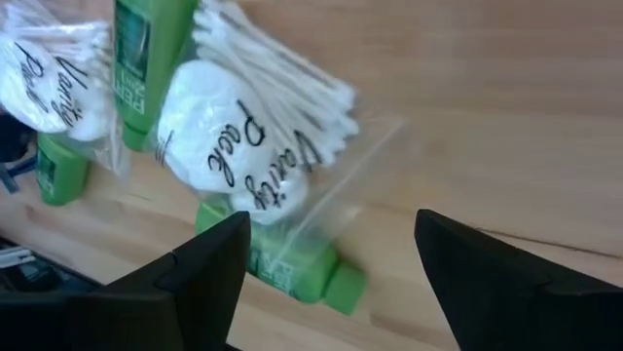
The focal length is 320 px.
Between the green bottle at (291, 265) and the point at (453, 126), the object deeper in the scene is the green bottle at (291, 265).
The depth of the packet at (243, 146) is 5 inches.
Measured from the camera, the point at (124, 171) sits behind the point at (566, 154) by 4 inches.
